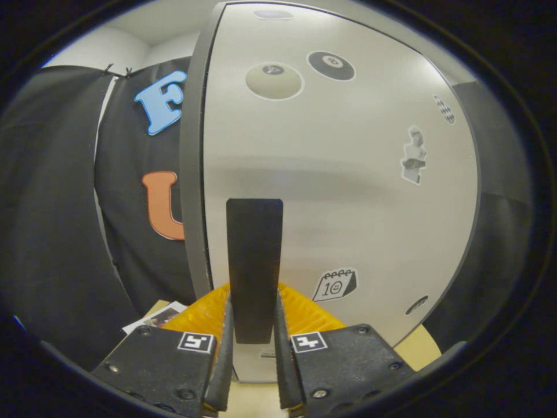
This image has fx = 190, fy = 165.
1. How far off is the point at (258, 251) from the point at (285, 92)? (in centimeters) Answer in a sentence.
From the point at (285, 92) to the point at (258, 251) it is 13.7 centimeters.
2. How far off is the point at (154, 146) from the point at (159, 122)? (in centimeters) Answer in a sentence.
From the point at (159, 122) to the point at (154, 146) it is 12.8 centimeters.
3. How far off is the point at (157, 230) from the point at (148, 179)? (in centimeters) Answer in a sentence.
From the point at (148, 179) to the point at (157, 230) it is 23.8 centimeters.
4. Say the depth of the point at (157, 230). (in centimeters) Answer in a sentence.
Looking through the camera, the point at (157, 230) is about 61.5 centimeters away.
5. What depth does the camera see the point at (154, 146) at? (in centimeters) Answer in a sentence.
Relative to the camera, the point at (154, 146) sits at a depth of 58.7 centimeters.
